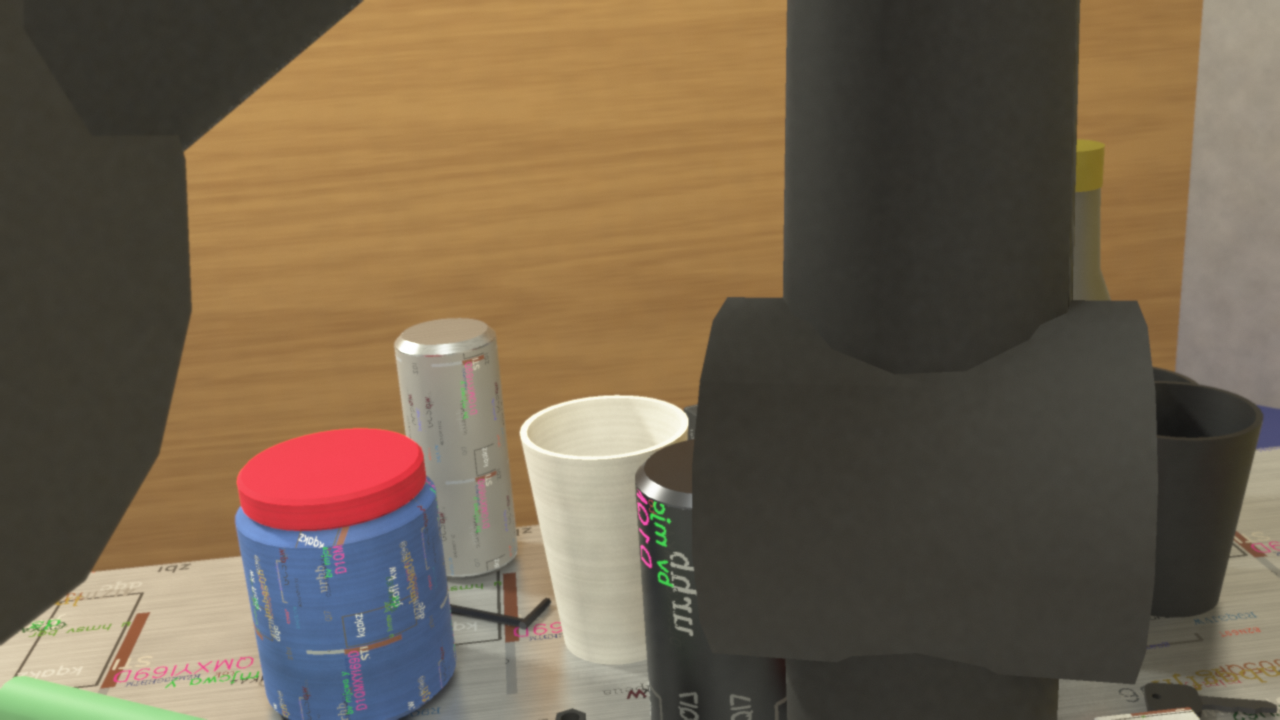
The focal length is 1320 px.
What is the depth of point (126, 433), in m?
0.165
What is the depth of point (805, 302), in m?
0.310
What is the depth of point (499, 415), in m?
0.696
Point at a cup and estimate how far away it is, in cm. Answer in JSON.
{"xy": [596, 514], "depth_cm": 58.8}
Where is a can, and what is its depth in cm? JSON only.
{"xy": [461, 438], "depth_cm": 68.2}
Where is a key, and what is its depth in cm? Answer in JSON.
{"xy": [1198, 703], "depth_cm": 56.0}
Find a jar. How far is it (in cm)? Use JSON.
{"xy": [346, 575], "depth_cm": 55.5}
